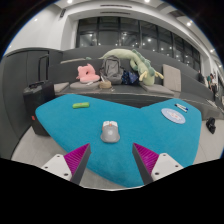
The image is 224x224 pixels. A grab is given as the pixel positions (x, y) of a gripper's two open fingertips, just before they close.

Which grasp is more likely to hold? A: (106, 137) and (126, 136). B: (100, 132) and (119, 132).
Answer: B

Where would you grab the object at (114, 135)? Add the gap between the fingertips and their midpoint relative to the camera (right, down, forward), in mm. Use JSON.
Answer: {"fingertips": [[99, 132], [120, 132]], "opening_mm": 81, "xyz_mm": [-9, 82, 341]}

